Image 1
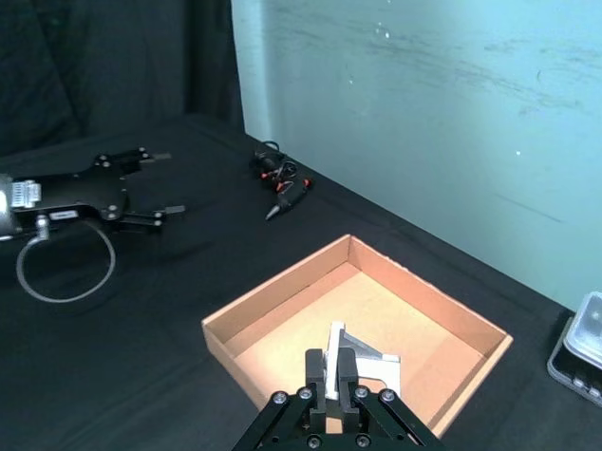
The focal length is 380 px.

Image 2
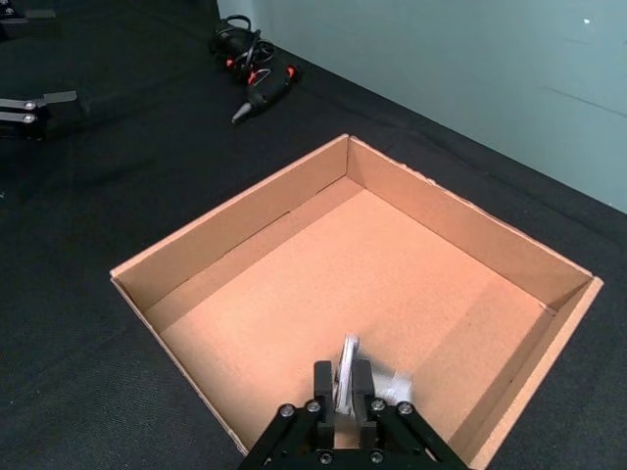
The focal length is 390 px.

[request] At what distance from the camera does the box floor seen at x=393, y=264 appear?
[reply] The box floor seen at x=393, y=264 sits about 271 millimeters away.
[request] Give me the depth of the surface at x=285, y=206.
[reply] 296 millimeters.
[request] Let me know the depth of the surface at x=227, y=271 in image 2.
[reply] Depth: 265 millimeters.
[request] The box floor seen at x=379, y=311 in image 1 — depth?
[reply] It's 401 millimeters away.
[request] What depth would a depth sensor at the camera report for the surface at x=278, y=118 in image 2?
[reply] Its depth is about 396 millimeters.
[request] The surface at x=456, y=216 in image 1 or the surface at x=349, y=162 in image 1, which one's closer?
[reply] It looks like the surface at x=456, y=216 in image 1 is nearer.
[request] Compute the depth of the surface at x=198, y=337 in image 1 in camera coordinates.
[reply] The depth is 370 millimeters.
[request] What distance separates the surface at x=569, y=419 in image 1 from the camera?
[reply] 316 millimeters, roughly.
